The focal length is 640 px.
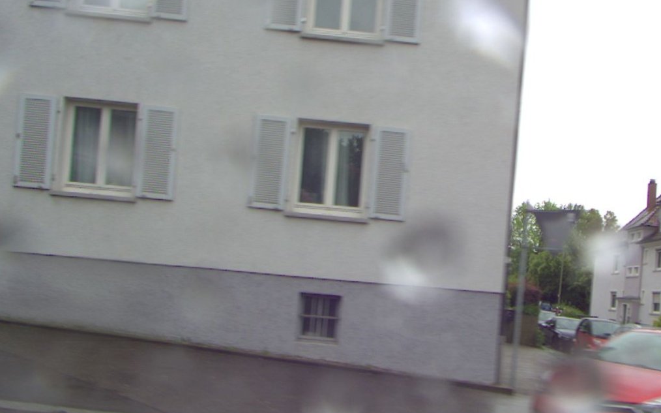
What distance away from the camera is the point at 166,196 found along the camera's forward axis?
10.7 meters

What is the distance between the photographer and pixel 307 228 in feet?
34.4

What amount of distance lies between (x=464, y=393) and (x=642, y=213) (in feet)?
156

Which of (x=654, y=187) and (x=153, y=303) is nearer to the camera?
(x=153, y=303)

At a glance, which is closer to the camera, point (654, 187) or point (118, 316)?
point (118, 316)

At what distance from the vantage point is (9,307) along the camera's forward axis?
10.9m

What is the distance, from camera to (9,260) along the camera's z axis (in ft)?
35.9

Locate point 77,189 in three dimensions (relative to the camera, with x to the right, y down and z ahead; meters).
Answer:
(-4.01, -0.22, 11.15)

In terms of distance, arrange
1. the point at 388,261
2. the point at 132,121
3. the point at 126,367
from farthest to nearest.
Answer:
the point at 132,121
the point at 388,261
the point at 126,367

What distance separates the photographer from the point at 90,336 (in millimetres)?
10109

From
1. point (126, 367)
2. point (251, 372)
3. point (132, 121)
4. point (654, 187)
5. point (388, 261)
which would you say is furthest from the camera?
point (654, 187)

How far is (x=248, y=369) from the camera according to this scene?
29.2 feet

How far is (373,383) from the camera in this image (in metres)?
9.19

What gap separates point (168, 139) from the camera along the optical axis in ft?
35.5

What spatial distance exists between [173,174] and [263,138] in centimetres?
150

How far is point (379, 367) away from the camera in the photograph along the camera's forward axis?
1007 cm

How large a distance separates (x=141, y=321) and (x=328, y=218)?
341 centimetres

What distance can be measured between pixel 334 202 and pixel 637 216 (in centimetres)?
4737

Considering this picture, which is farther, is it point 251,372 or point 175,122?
point 175,122

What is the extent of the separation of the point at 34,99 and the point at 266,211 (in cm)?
396

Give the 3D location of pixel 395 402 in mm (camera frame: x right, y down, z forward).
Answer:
(1027, 2979, 9921)

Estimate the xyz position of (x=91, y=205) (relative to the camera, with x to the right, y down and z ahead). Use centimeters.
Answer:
(-371, 2, 1086)

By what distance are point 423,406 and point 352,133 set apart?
4.47m
